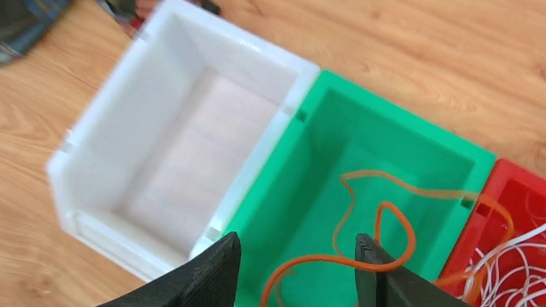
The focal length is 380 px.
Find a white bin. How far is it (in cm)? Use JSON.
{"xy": [156, 163], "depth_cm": 31.5}
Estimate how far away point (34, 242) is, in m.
0.309
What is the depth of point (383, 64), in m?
0.326
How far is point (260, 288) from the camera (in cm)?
28.4
